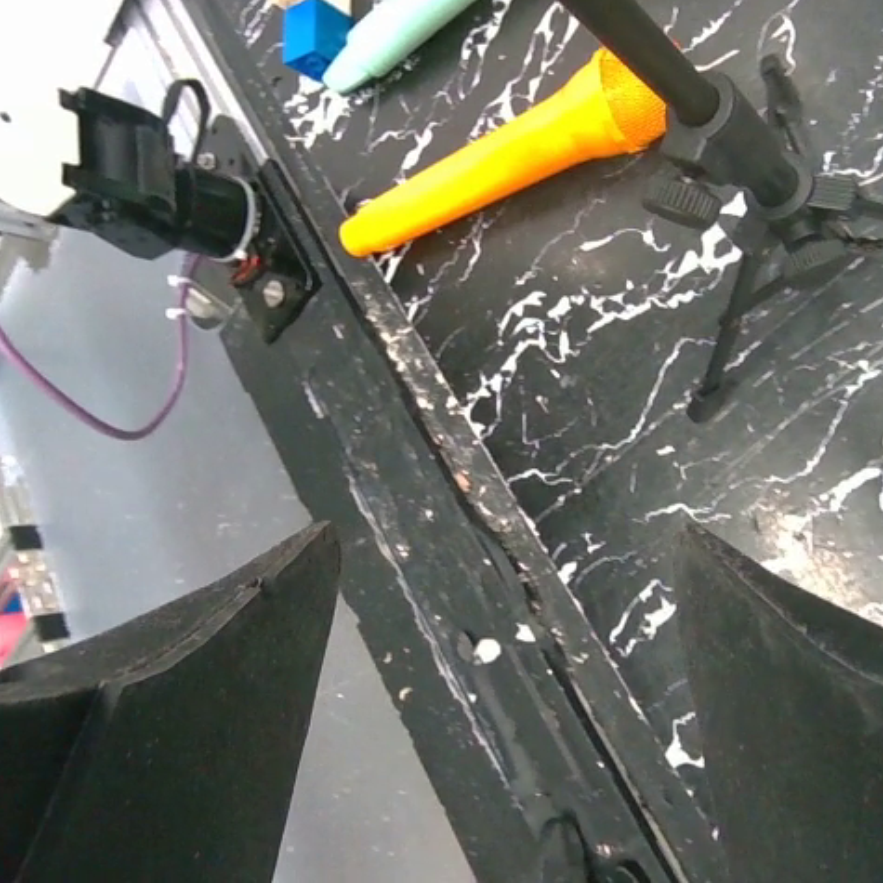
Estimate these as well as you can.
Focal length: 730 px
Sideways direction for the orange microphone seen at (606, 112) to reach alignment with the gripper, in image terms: left.
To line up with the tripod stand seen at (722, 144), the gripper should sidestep right.
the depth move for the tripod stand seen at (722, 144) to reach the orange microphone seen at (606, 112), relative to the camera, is farther
